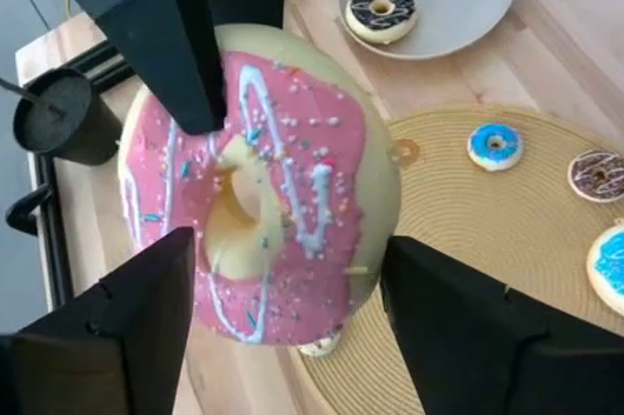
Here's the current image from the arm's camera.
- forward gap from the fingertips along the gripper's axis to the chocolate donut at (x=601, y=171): 29 cm.
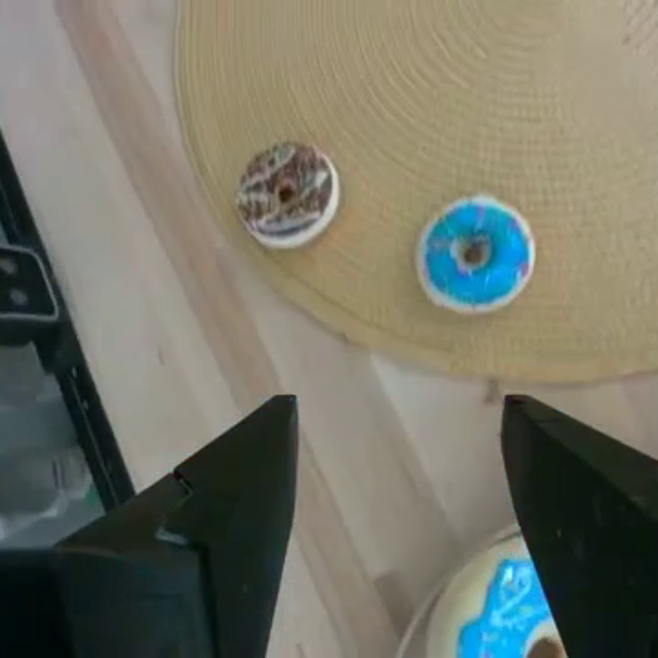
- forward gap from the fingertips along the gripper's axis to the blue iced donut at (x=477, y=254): 16 cm.
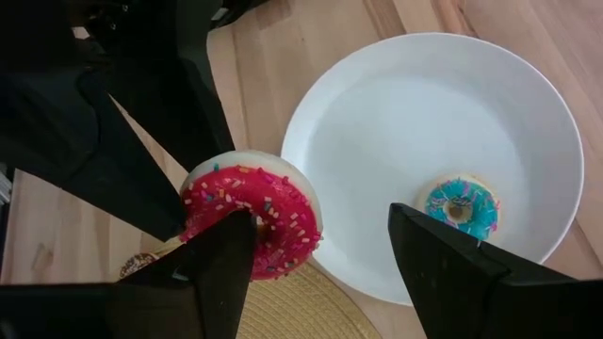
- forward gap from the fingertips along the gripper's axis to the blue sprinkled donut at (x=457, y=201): 8 cm.
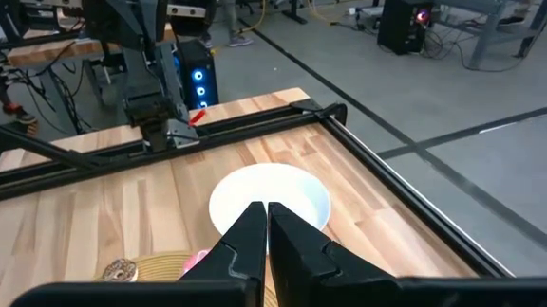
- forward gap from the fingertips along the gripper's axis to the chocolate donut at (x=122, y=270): 25 cm.
